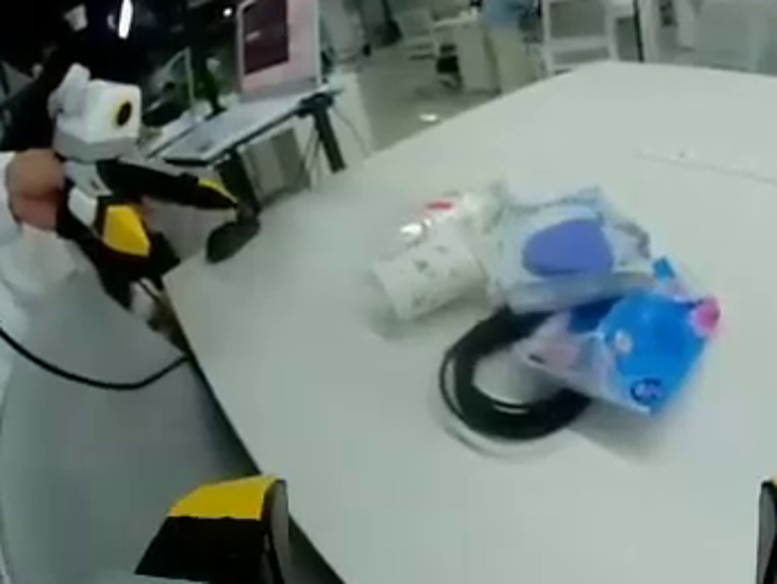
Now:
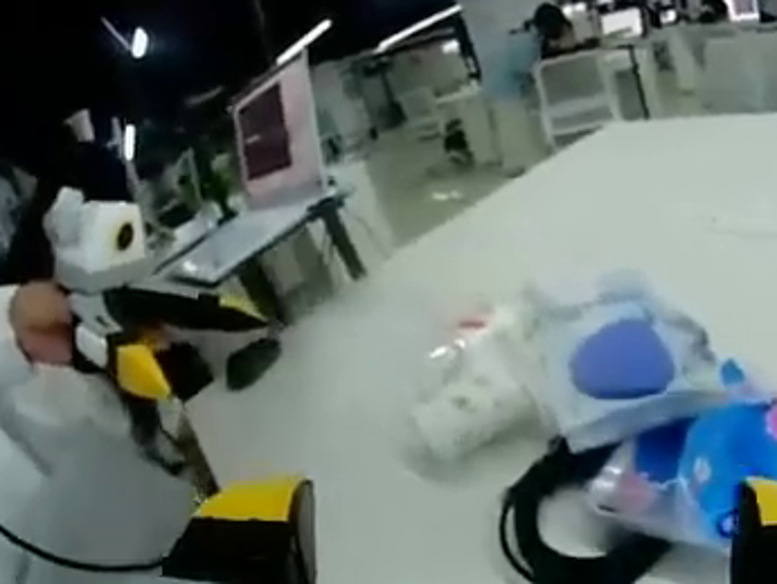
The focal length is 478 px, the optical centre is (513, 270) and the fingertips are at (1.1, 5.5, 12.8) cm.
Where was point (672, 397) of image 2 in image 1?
[604, 275]
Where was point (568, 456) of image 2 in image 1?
[509, 318]
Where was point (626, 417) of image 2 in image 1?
[564, 289]
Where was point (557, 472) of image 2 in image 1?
[497, 333]
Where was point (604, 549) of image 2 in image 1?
[532, 400]
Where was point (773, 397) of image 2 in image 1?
[699, 298]
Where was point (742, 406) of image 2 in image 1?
[670, 302]
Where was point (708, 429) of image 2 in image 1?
[633, 308]
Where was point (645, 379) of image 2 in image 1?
[584, 262]
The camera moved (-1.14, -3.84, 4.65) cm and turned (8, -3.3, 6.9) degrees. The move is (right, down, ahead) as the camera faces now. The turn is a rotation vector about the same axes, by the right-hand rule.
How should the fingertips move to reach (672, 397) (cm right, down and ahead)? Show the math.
Same point in image 1: (604, 275)
Lens distortion: too large to triangulate
Depth ≈ 26.5 cm
Right of the camera ≈ 9.4 cm
Down from the camera ≈ 7.6 cm
From the fingertips = (right, down, depth) - fingertips = (9.4, 7.6, 26.5) - (1.1, 5.5, 12.8) = (8.3, 2.1, 13.7) cm
Would closing now pinch that exact spot? no
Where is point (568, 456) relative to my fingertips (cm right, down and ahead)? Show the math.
Same point in image 1: (509, 318)
Lens distortion: too large to triangulate
Depth ≈ 30.2 cm
Right of the camera ≈ 3.7 cm
Down from the camera ≈ 12.5 cm
From the fingertips = (right, down, depth) - fingertips = (3.7, 12.5, 30.2) - (1.1, 5.5, 12.8) = (2.6, 7.0, 17.4) cm
Would closing now pinch that exact spot? no
